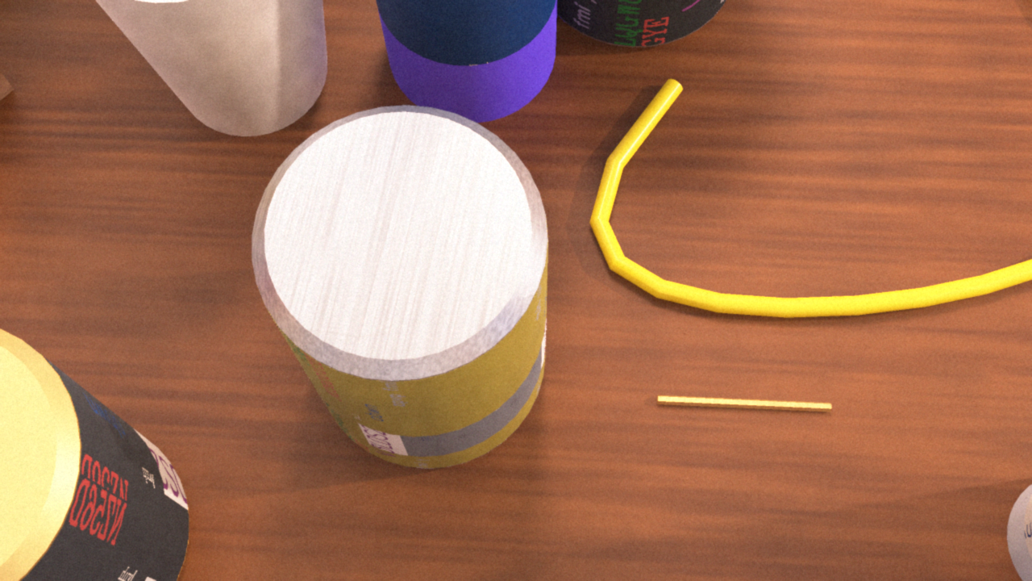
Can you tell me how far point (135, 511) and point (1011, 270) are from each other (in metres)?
0.283

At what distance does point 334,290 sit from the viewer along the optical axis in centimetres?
31.1

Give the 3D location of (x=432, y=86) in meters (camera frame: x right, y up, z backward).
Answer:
(-0.028, 0.068, -0.429)

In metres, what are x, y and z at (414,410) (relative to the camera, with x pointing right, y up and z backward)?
(-0.026, -0.031, -0.334)

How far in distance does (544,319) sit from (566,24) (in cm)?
14.6

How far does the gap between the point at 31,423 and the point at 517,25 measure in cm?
18.8

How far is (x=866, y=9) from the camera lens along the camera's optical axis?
461 mm

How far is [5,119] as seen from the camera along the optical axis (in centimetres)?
45.1

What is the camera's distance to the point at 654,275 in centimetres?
42.2

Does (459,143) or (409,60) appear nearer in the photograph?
(459,143)

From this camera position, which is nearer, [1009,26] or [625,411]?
[625,411]

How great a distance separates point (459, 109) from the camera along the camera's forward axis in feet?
1.440

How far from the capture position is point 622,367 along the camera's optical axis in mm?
417

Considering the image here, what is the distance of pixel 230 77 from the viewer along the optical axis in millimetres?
398

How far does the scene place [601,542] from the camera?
15.68 inches

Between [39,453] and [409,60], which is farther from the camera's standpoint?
[409,60]

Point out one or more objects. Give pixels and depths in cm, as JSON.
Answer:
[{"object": "can", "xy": [409, 281], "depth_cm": 31.1}]

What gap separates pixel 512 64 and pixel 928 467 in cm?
18.5
